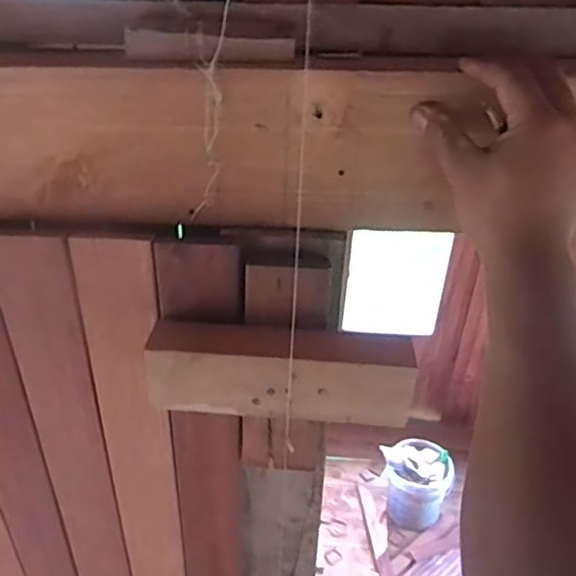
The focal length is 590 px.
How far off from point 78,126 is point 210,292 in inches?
6.15

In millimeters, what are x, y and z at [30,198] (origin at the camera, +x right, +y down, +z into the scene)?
(-204, -71, 460)

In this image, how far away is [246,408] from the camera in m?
0.474

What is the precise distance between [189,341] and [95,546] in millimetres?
340

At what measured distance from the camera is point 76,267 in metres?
0.459

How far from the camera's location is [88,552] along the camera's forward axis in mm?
670

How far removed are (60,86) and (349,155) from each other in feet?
0.697

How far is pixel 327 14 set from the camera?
435 millimetres

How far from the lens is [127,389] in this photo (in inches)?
20.46

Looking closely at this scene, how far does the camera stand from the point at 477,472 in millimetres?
344

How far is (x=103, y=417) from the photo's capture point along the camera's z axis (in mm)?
540

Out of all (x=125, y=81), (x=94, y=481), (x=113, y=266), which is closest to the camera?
(x=125, y=81)

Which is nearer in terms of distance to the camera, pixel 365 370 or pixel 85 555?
pixel 365 370

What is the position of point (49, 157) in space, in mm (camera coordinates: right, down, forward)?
(-181, -99, 442)

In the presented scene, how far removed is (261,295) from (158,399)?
0.119 meters

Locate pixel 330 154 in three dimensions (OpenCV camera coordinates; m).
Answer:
(0.030, -0.097, 0.438)

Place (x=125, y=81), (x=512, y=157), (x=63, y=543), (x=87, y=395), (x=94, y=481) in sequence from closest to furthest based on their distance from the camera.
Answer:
1. (x=512, y=157)
2. (x=125, y=81)
3. (x=87, y=395)
4. (x=94, y=481)
5. (x=63, y=543)

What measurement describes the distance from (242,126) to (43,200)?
170 mm

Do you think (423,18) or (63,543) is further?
(63,543)

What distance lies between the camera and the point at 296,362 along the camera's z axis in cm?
44.6

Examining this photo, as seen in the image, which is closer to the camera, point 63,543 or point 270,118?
point 270,118

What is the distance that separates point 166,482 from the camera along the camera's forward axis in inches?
23.49

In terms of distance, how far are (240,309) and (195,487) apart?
0.762 ft
